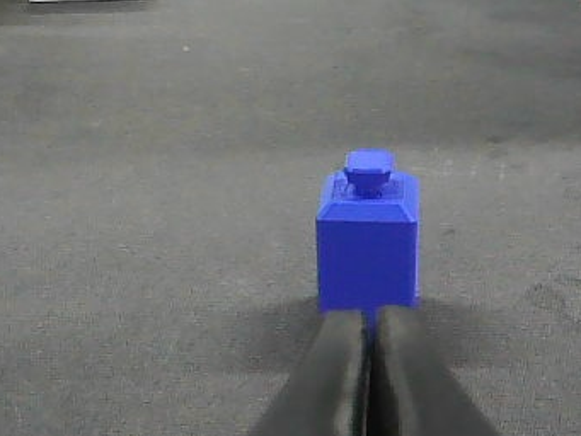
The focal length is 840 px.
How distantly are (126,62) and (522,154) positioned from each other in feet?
1.350

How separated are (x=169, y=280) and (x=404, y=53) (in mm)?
449

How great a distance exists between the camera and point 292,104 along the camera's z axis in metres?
0.719

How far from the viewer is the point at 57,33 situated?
0.930m

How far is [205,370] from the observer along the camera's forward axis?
0.410 m

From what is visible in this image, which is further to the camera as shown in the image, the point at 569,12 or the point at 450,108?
the point at 569,12

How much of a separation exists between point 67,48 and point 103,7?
16.3 centimetres

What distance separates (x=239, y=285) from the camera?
18.60 inches

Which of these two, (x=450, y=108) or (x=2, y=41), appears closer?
(x=450, y=108)

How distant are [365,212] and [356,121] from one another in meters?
0.309

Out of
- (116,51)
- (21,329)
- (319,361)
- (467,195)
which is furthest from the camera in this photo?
(116,51)

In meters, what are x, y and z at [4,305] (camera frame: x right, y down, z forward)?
(-0.149, 0.045, 0.466)

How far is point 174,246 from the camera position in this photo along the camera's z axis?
515 millimetres

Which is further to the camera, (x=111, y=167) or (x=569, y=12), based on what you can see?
(x=569, y=12)

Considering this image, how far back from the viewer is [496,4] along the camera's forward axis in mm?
996

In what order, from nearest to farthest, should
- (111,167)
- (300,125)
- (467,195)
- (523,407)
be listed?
1. (523,407)
2. (467,195)
3. (111,167)
4. (300,125)

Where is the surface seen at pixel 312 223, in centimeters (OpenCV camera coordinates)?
(1.4, 0.4, 53.1)

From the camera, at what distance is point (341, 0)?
1035 mm

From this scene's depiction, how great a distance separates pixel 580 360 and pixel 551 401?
3.5cm

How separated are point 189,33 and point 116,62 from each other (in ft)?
0.377

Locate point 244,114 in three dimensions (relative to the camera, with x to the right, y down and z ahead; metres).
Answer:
(-0.038, -0.086, 0.703)

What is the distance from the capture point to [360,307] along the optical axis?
412 millimetres

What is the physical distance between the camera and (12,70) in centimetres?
82.0
